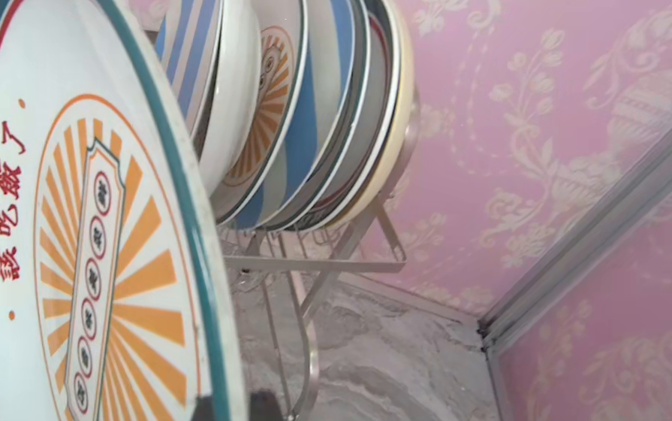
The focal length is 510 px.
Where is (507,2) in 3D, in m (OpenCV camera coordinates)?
(0.179, -0.212, 0.569)

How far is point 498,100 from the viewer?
649mm

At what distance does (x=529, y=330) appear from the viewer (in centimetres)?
86.6

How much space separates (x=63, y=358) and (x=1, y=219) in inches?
2.49

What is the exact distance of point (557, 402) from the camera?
0.785 m

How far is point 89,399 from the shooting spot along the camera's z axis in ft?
0.547

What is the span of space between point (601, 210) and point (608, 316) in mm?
123

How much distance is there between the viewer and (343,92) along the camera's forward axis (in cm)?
32.4

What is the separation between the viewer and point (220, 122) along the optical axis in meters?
0.296

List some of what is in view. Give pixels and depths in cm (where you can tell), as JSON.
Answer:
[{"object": "orange sunburst plate", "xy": [101, 255], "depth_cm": 15.5}, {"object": "blue-striped plate", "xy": [189, 60]}, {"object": "cream plate", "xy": [396, 130], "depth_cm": 34.9}]

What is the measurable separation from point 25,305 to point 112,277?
73mm

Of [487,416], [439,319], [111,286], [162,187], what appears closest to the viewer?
[162,187]

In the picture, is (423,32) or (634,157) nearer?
(423,32)

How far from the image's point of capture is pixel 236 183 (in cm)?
34.9

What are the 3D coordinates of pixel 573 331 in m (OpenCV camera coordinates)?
(0.302, 0.141, 0.786)

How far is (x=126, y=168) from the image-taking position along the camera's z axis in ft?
0.459

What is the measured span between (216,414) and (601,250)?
0.769 m

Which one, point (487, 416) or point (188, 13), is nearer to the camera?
point (188, 13)
